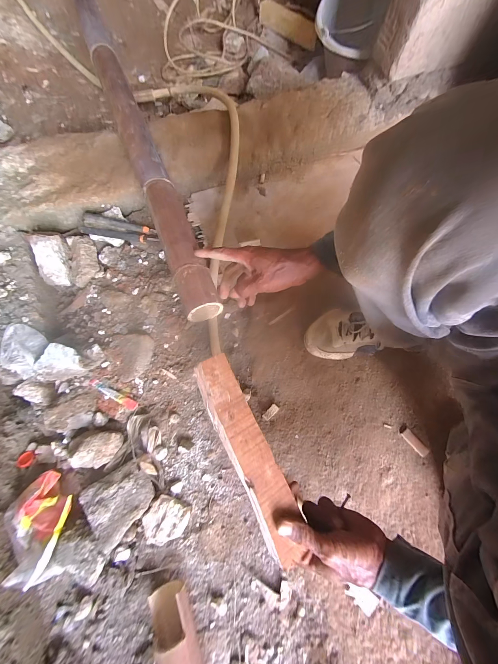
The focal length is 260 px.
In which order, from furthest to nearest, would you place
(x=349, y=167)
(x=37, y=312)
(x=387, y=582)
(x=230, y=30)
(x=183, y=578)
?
(x=230, y=30), (x=349, y=167), (x=37, y=312), (x=183, y=578), (x=387, y=582)

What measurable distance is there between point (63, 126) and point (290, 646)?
1.297 meters

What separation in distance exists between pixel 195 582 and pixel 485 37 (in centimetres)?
130.4

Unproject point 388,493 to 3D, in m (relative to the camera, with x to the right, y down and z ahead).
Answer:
(0.246, 0.284, 0.467)

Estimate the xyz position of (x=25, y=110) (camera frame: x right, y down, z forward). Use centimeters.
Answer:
(-68.6, -68.0, 81.2)

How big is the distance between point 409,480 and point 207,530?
367mm

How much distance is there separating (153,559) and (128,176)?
760 mm

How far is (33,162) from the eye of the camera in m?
0.579

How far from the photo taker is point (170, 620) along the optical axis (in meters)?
0.391

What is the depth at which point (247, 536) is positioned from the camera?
0.460 m

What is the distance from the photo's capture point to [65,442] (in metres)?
0.488

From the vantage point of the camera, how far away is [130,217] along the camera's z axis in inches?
24.95

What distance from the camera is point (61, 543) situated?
1.339 ft

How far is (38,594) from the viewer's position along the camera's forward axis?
43.0 cm

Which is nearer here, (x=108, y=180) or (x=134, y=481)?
(x=134, y=481)

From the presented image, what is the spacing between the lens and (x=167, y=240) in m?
0.432

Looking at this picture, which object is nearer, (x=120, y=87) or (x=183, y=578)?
(x=183, y=578)

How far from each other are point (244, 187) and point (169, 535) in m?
0.753

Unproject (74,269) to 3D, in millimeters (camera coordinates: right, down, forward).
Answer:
(-380, -137, 576)

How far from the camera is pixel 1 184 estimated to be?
1.819 feet

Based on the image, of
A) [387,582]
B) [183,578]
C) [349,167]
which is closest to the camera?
[387,582]

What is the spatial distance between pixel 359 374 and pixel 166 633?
50.9 centimetres
